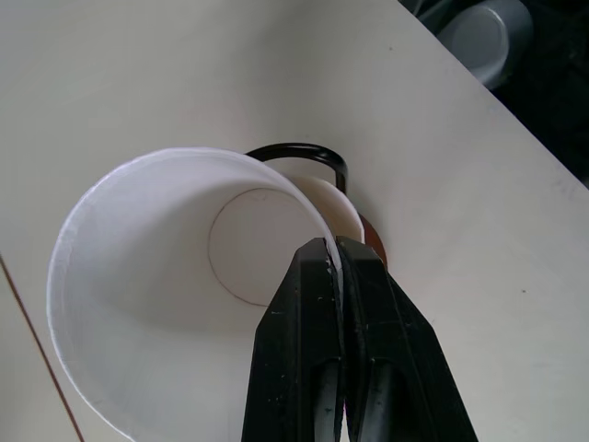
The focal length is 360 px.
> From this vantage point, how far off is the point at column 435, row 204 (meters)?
0.244
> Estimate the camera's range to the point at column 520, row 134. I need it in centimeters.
24.8
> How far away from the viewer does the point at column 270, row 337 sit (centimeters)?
6.3
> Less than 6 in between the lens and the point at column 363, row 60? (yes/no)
no
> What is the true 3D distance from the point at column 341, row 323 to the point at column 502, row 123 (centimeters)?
24.7
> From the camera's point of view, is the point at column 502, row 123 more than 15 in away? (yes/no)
no
